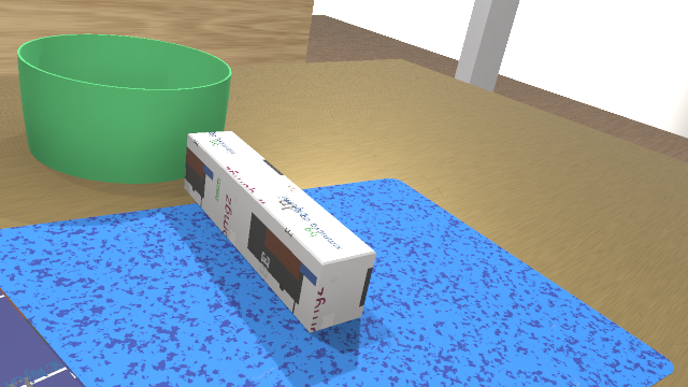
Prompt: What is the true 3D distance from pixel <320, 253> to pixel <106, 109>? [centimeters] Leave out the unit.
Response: 15.7

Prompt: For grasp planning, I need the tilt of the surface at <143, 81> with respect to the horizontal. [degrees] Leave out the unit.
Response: 87

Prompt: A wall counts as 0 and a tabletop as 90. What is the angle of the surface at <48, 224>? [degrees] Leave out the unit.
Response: 88

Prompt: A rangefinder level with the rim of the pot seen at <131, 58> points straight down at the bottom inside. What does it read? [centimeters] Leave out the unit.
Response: 5.6

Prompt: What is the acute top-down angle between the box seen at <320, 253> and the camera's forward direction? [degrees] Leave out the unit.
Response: 40

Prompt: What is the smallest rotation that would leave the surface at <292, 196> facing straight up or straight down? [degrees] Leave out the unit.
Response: 0

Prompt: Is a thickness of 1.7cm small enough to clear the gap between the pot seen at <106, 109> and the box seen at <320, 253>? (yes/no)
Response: No.

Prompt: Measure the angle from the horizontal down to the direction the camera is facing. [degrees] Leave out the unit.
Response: 25

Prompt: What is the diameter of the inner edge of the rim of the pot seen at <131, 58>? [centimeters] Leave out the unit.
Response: 12.2

